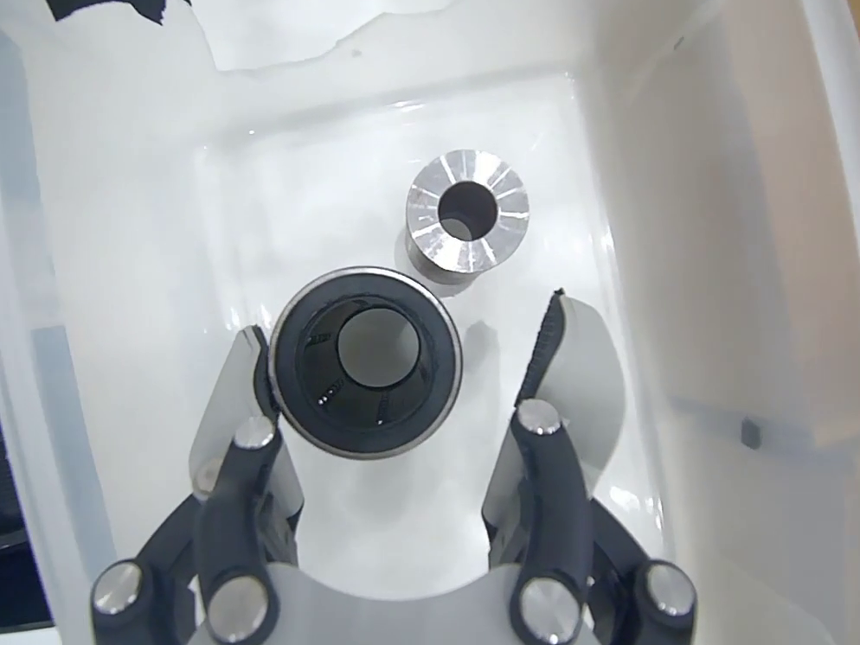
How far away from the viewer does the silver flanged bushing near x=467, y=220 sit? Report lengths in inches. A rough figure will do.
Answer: 5 in.
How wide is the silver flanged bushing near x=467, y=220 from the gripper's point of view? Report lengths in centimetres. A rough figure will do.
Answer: 4 cm.
